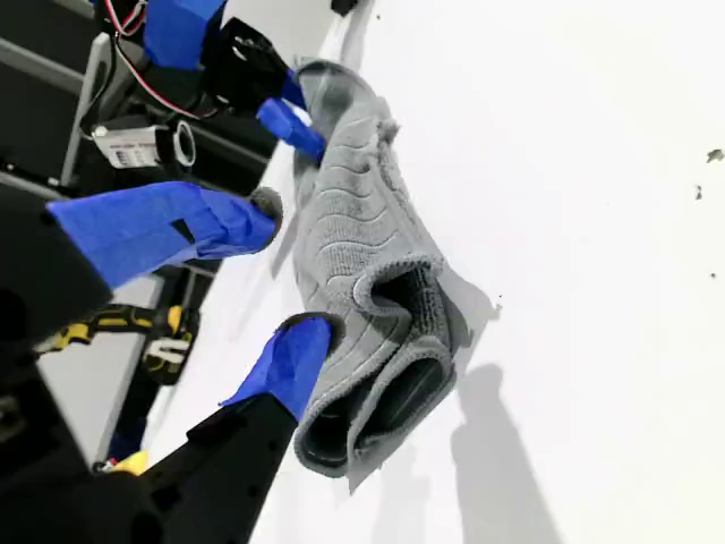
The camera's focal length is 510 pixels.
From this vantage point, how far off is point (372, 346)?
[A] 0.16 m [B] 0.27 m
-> [A] 0.16 m
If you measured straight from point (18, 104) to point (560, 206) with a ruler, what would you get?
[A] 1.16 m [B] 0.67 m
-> [A] 1.16 m
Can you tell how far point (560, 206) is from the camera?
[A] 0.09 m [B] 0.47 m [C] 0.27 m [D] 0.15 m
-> [D] 0.15 m
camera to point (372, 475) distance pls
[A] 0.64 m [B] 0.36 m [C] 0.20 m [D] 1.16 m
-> [C] 0.20 m
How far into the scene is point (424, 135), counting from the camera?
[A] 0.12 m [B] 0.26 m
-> [B] 0.26 m
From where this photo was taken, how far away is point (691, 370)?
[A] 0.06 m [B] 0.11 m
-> [B] 0.11 m
